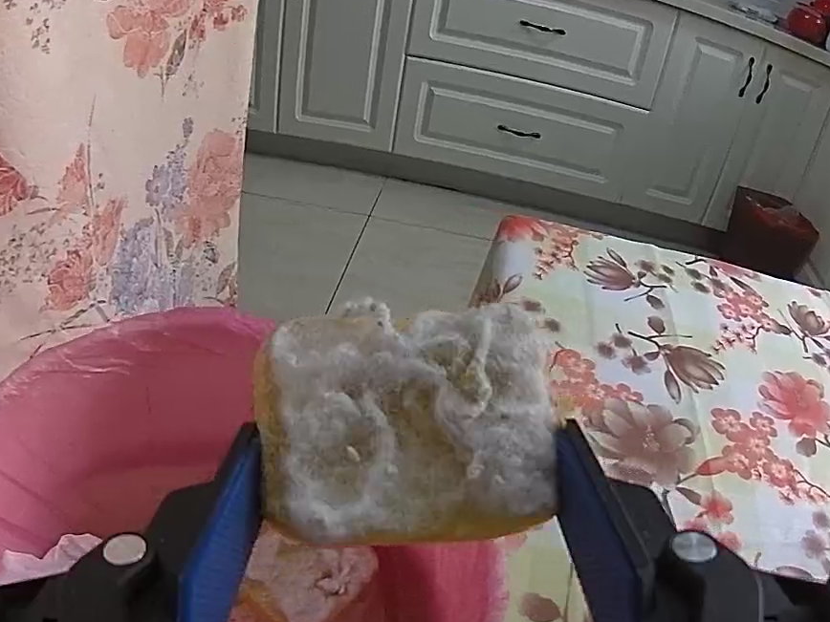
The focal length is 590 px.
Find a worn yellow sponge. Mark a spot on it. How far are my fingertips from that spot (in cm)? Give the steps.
Where the fingertips would meet: pixel (408, 444), depth ≈ 13.1 cm
Worn yellow sponge: pixel (421, 426), depth ≈ 11.3 cm
Ahead = object depth - fingertip depth = 11.3 - 13.1 = -1.8 cm
Right of the fingertips ≈ 0.3 cm
Down from the fingertips ≈ -0.8 cm
Distance = √(ahead² + right² + down²) = √((-1.8)² + 0.3² + (-0.8)²) = 2.0 cm
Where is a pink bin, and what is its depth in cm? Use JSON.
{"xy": [128, 413], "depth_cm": 27.7}
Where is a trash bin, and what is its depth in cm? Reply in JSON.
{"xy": [772, 241], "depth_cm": 146.0}
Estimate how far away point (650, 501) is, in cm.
8.8
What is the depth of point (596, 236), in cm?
53.6
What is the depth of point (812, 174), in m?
1.503
